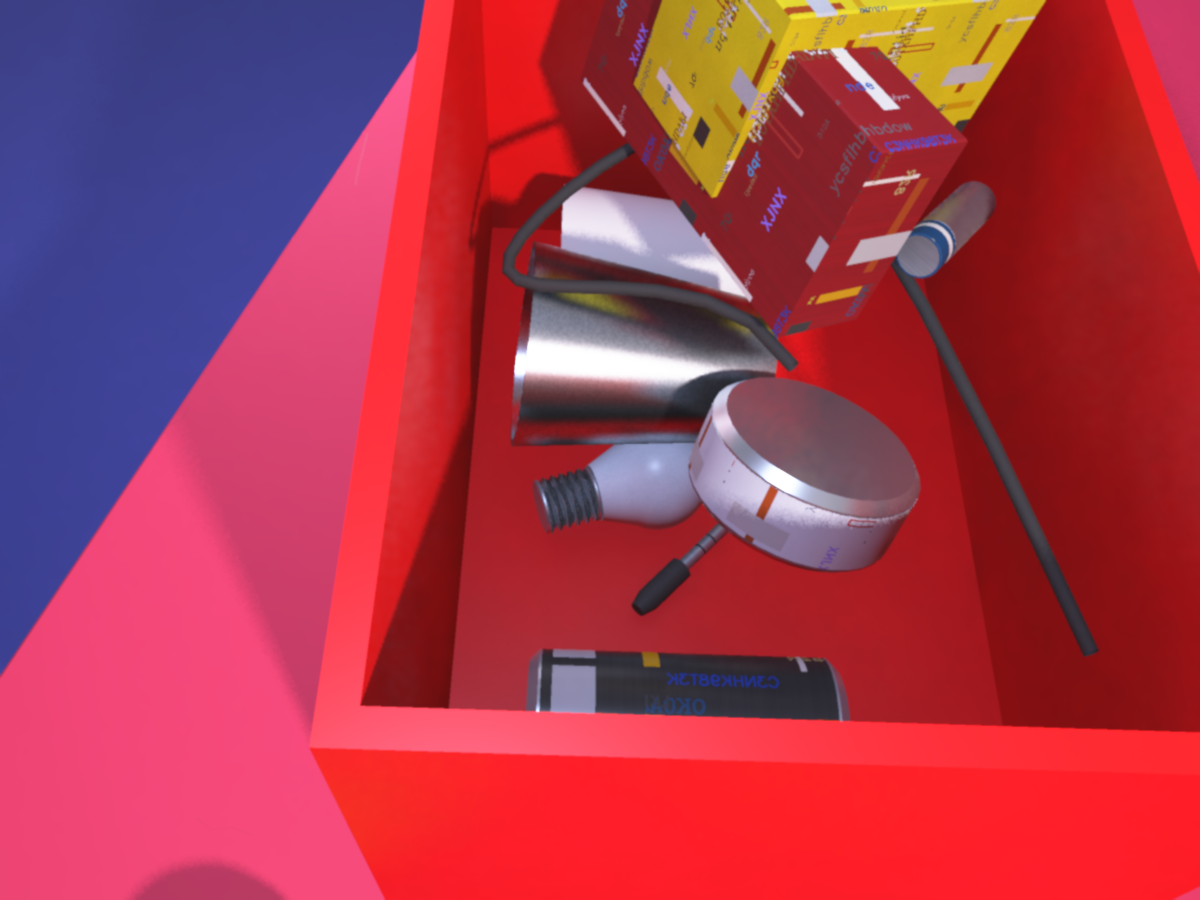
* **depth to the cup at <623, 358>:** 47 centimeters.
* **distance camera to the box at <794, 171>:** 40 centimeters.
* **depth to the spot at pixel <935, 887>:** 37 centimeters.
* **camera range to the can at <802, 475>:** 42 centimeters.
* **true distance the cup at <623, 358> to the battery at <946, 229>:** 13 centimeters.
